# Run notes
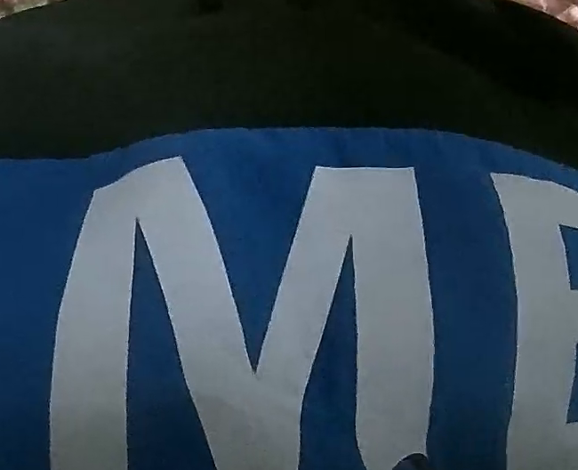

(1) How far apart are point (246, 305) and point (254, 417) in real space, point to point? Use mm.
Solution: 30 millimetres
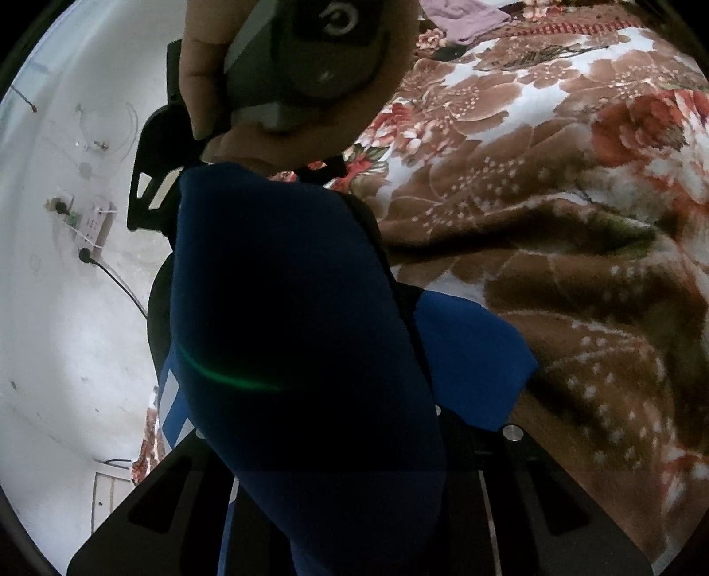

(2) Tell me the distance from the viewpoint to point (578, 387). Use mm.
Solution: 80 millimetres
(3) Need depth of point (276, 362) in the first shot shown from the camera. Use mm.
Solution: 140 millimetres
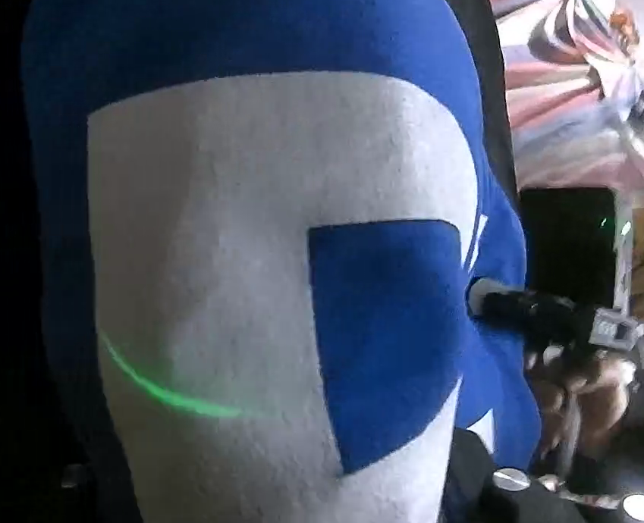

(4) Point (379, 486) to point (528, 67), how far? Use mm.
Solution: 2410 millimetres
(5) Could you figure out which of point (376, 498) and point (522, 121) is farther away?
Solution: Point (522, 121)
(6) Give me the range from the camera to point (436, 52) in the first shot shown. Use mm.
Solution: 229 millimetres
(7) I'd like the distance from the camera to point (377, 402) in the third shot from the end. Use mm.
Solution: 141 millimetres
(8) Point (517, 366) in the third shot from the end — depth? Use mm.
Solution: 153 millimetres
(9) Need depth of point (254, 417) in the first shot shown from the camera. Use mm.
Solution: 133 millimetres
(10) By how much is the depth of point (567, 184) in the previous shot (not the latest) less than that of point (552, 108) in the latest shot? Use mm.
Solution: 1770 millimetres
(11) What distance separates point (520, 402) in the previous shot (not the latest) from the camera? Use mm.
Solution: 100 millimetres
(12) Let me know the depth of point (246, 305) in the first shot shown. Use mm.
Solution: 146 millimetres
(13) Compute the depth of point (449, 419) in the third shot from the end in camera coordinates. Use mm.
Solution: 143 millimetres
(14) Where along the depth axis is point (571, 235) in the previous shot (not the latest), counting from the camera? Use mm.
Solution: 109 millimetres
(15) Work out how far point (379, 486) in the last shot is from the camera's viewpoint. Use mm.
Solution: 60 millimetres
